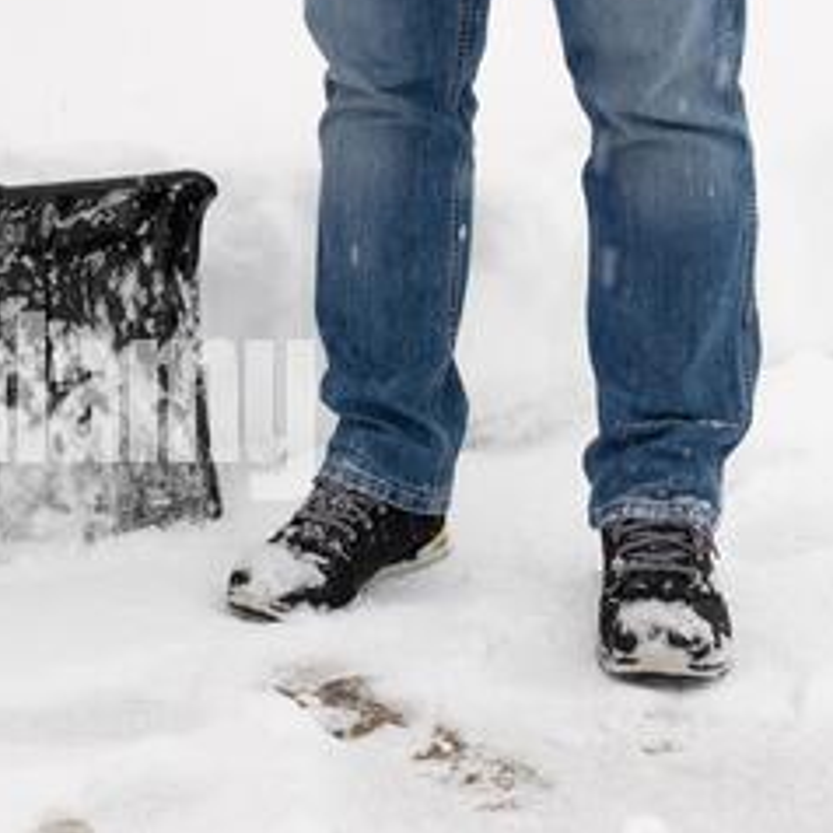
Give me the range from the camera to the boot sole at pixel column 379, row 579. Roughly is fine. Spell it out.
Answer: Three hundred twenty-nine centimetres
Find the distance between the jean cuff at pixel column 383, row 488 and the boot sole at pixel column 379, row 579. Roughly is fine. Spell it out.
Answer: Eleven centimetres
